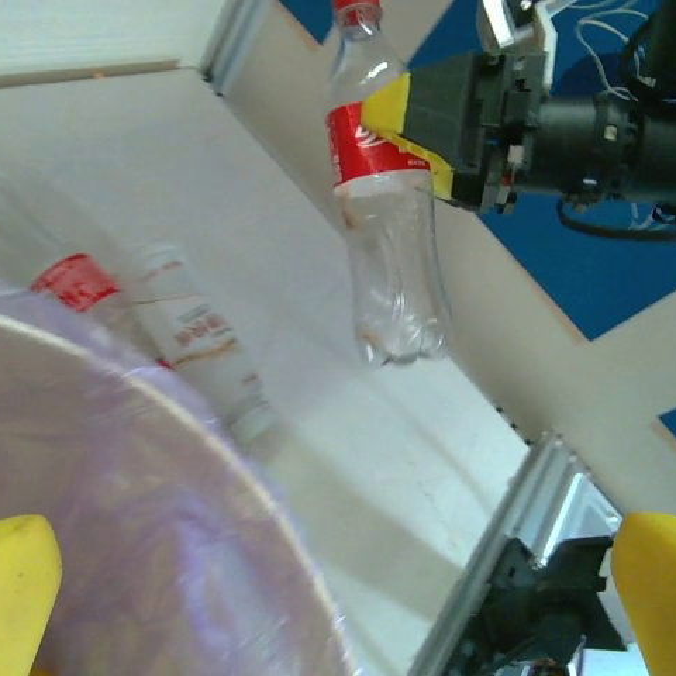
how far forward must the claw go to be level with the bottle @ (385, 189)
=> Roughly 270 millimeters.
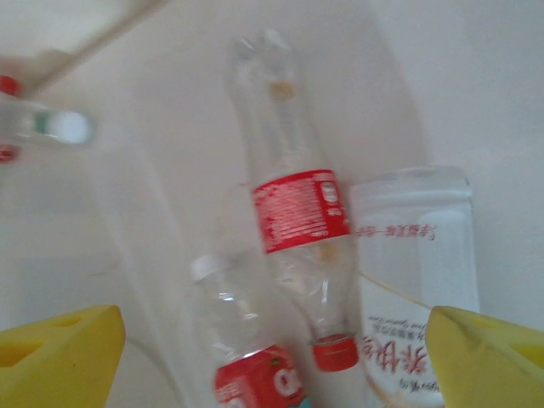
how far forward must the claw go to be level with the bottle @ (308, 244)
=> Roughly 109 millimeters.
